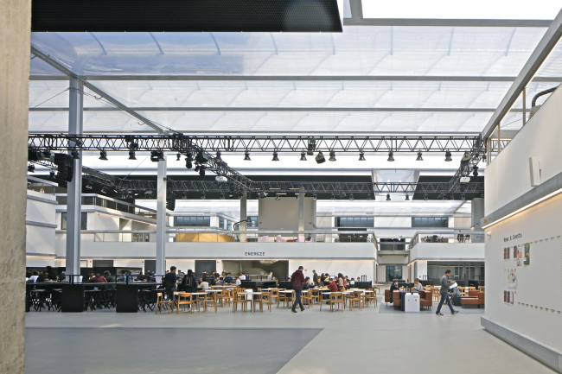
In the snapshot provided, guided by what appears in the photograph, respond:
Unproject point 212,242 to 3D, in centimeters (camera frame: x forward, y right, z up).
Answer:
(3644, -425, -342)

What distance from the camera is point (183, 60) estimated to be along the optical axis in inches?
642

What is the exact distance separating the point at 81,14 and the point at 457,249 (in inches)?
1243

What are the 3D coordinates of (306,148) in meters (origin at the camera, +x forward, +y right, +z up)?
(22.69, 0.98, 1.47)

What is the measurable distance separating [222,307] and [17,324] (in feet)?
55.9

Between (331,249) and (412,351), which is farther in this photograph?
(331,249)

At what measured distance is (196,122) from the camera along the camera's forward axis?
75.3 ft

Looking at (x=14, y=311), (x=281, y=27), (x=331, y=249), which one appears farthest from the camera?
(x=331, y=249)

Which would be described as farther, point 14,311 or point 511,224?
point 511,224

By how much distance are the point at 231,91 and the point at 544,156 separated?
1225 cm

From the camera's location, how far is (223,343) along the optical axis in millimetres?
10500

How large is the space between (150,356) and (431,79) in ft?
39.3

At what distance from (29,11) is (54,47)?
530 inches

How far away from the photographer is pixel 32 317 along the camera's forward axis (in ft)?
51.4

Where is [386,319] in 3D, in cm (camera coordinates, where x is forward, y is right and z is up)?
(1580, 284, -355)

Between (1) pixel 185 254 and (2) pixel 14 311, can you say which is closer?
(2) pixel 14 311

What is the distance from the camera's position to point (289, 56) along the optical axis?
1598 cm

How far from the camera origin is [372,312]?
18.5 m

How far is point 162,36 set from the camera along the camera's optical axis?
48.6ft

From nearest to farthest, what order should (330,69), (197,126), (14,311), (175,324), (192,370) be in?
(14,311), (192,370), (175,324), (330,69), (197,126)

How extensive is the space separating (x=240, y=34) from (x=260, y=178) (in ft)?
72.5

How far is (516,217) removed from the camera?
34.1 ft

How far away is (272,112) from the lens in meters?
21.6
